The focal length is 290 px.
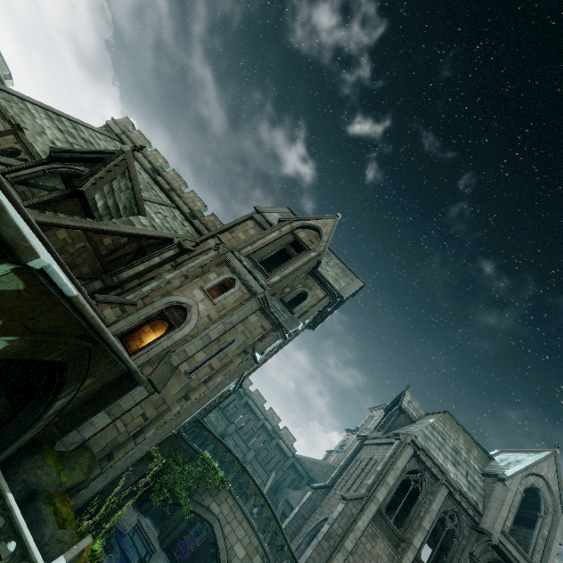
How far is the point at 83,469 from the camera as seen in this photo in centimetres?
1104

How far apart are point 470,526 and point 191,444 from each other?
20.5m

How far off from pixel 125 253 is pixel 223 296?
707 cm

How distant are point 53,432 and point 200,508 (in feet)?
28.2

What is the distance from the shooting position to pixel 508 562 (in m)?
19.2

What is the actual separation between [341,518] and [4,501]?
59.4ft

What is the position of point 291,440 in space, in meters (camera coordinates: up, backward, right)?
(-20.42, -36.59, 1.30)

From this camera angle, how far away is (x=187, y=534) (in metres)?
32.3

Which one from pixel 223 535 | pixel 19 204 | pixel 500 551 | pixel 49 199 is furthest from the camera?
pixel 500 551

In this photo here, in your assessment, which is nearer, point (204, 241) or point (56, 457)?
point (56, 457)

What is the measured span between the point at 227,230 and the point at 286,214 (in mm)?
6612

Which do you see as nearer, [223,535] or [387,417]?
[223,535]

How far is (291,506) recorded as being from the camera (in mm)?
30621

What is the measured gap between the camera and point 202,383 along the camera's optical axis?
14435 millimetres

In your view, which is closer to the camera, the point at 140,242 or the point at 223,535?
the point at 223,535

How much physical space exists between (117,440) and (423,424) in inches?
918

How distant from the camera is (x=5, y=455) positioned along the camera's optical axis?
366 inches

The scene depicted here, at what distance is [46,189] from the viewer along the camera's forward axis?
14.9 metres

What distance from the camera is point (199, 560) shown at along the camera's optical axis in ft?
84.4

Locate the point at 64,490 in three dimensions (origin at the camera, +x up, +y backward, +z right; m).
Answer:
(-7.56, -10.32, -7.86)

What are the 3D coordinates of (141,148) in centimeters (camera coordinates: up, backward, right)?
(726, -1555, -766)

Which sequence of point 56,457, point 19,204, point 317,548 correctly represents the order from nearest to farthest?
point 19,204 < point 56,457 < point 317,548

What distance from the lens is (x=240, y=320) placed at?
1619 centimetres
